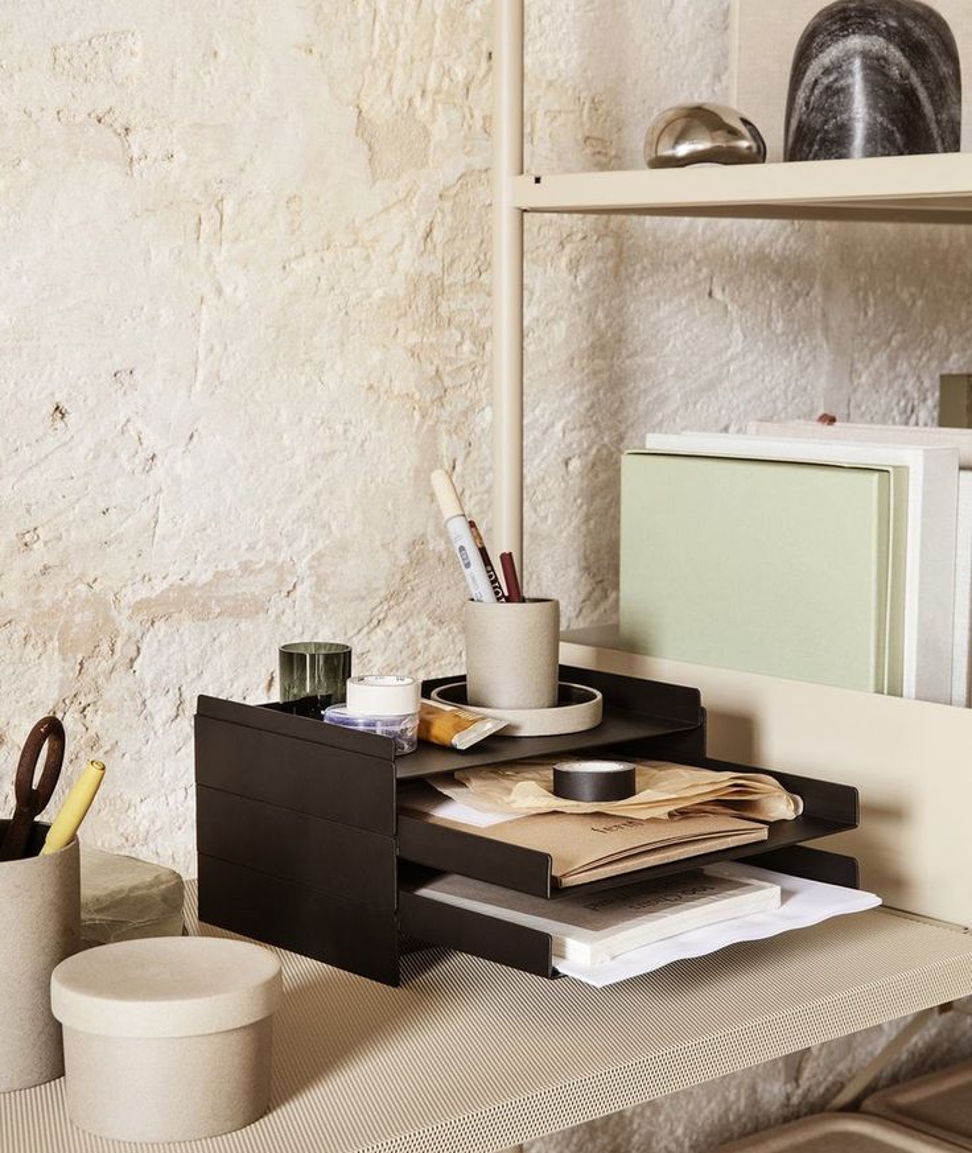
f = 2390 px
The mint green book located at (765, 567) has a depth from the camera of 180 cm.
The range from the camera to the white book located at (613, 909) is 154 cm.
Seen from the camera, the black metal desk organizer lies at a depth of 155 cm.
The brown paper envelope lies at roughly 151 cm from the camera.
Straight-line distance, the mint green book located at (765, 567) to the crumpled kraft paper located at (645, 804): 31 cm.
